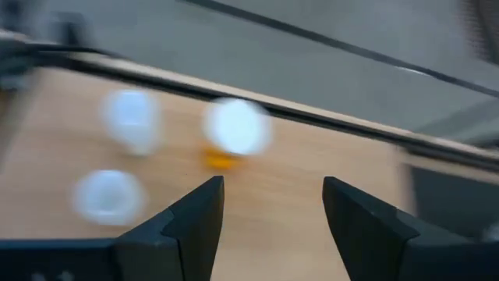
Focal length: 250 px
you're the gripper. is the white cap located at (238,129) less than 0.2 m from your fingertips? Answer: yes
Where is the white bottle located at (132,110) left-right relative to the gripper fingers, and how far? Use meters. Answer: left 0.092 m
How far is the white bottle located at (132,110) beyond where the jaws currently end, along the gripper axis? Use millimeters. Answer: 73 mm
